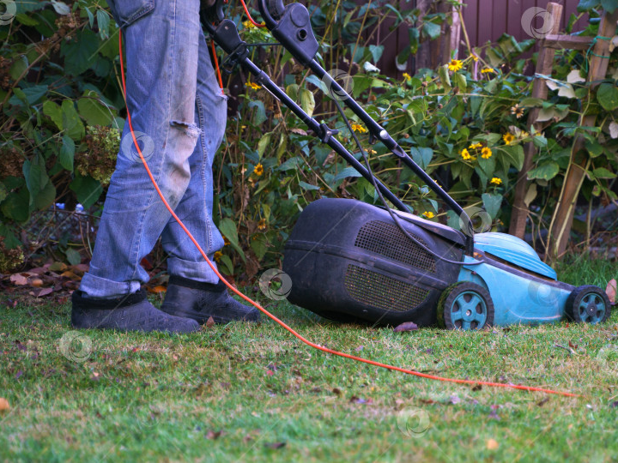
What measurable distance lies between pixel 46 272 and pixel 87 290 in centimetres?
238

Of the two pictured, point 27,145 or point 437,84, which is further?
point 437,84

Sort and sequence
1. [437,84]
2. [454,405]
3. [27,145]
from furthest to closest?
[437,84], [27,145], [454,405]

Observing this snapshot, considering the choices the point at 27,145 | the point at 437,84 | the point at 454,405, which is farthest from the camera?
the point at 437,84

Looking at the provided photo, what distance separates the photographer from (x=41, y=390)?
10.4 feet

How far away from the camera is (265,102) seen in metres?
6.71

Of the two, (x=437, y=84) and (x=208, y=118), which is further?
(x=437, y=84)

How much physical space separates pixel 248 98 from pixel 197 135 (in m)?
2.17

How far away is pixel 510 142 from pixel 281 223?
1219 millimetres

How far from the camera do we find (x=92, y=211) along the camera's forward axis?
282 inches

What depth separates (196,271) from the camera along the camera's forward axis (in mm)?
4841

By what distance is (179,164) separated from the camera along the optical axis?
4317mm

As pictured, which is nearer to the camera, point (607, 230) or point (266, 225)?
point (266, 225)

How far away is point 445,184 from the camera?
7.68 m

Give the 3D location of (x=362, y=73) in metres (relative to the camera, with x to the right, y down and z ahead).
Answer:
(0.30, -0.89, 7.61)

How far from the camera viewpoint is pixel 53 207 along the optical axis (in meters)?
6.84

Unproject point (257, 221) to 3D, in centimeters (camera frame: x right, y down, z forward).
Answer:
(-25, -5, 666)

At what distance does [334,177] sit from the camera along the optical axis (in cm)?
638

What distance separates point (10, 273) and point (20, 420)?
159 inches

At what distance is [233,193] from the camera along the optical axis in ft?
21.9

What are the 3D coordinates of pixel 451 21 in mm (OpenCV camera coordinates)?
(827, -1222, 7886)

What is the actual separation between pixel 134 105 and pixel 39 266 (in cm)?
282

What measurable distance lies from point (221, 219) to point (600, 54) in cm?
205
